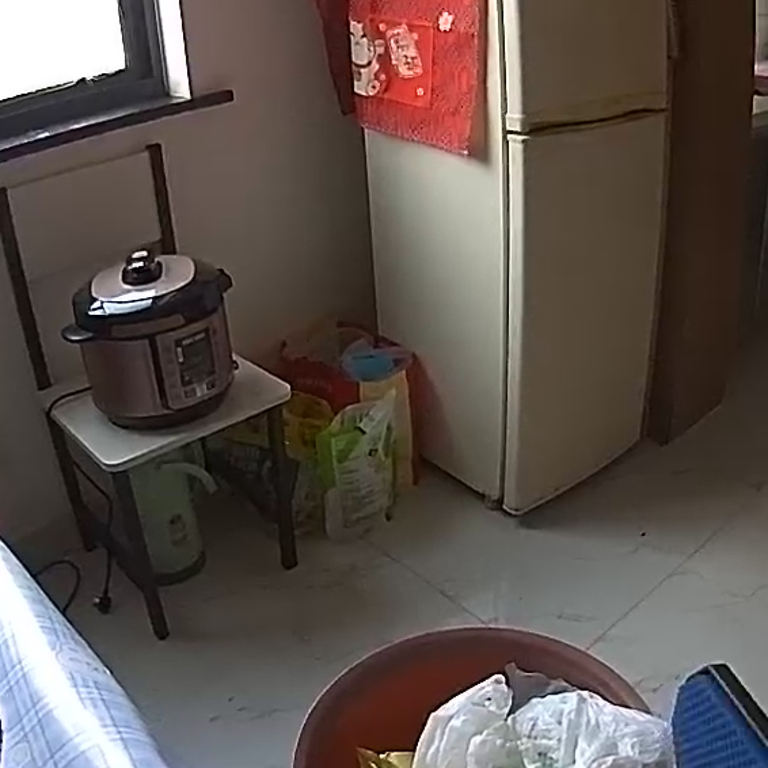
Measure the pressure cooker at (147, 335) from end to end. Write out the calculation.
Physical size ≈ 31.5 cm
Opposite edges: (145, 250), (151, 427)
Size in pixels = √((151 − 145)² + (427 − 250)²) = 177 px
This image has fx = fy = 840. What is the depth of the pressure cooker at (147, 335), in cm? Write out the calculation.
Depth = focal length × physical size ÷ size in pixels = 840 × 31.5 ÷ 177 = 149.5 cm
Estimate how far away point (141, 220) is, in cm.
168.4
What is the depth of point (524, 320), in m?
1.586
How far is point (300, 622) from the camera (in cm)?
165.2
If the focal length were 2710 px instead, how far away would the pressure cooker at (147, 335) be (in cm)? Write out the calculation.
Depth = focal length × physical size ÷ size in pixels = 2710 × 31.5 ÷ 177 = 482.3 cm
